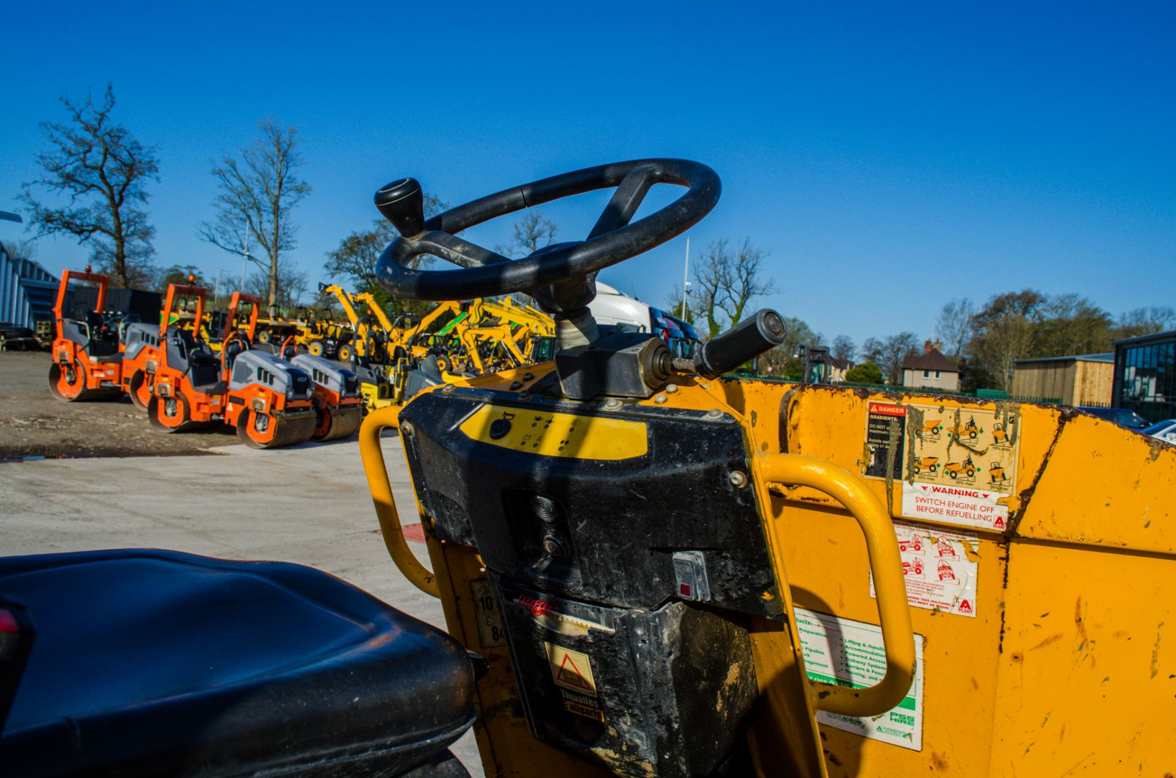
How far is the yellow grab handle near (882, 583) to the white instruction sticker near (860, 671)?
about 18.6 inches
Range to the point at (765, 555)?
about 36.3 inches
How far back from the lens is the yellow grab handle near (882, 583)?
about 36.5 inches
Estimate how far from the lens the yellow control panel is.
about 39.9 inches
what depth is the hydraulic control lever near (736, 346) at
about 37.9 inches
